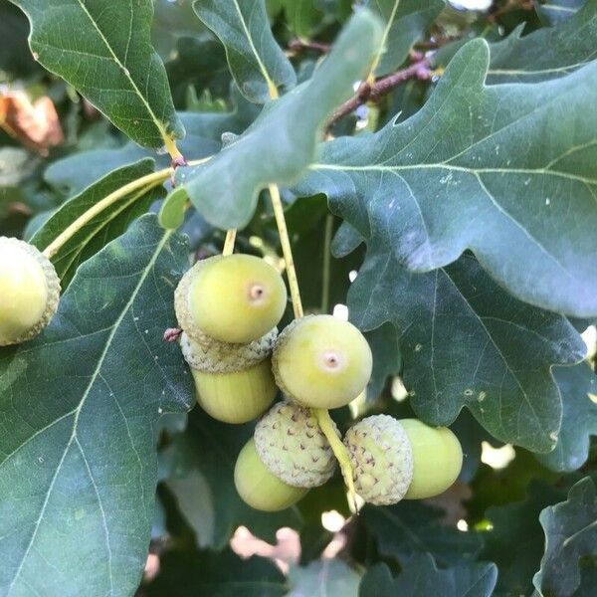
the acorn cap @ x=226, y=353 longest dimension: 1.7cm.
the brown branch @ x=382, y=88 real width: 0.4cm.
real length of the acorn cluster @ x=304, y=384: 6.3cm.
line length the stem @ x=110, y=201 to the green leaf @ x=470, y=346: 8.1cm.
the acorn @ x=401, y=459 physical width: 1.7cm.
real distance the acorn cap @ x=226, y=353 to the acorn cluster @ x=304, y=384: 2.0cm.
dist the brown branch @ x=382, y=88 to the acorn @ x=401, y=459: 10.7cm.
